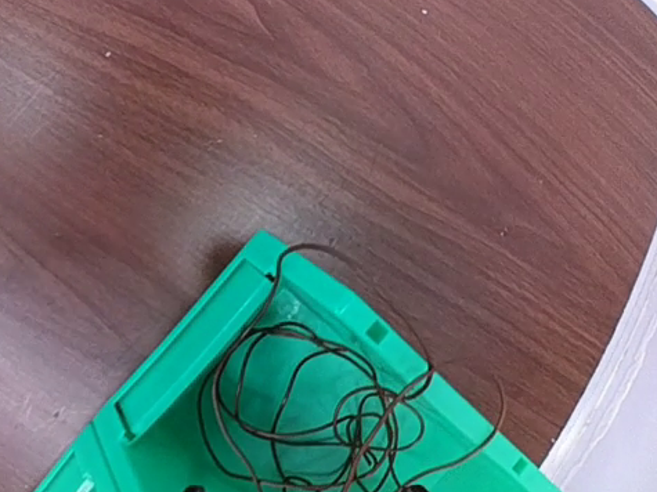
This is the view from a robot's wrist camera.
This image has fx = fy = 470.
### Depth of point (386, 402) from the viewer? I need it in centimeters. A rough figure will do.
23

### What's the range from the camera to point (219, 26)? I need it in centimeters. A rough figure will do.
23

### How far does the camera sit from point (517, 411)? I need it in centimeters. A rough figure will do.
26

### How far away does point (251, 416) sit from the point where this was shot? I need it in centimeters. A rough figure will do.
23

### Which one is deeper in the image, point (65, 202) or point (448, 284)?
point (448, 284)

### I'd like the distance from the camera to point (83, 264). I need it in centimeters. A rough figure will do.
22

